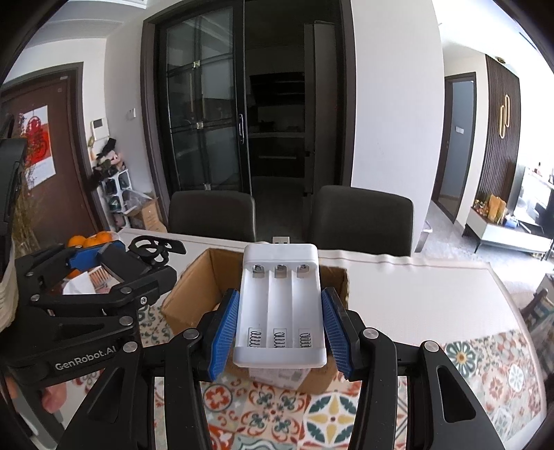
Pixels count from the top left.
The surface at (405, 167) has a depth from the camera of 114.4 centimeters.
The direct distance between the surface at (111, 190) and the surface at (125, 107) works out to 76.0 centimeters.
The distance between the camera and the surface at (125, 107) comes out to 121.0 centimeters.
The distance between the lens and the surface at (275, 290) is 12.3 centimeters.
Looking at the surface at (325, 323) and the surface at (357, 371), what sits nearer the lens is the surface at (357, 371).
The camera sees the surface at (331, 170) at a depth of 148.9 centimeters.
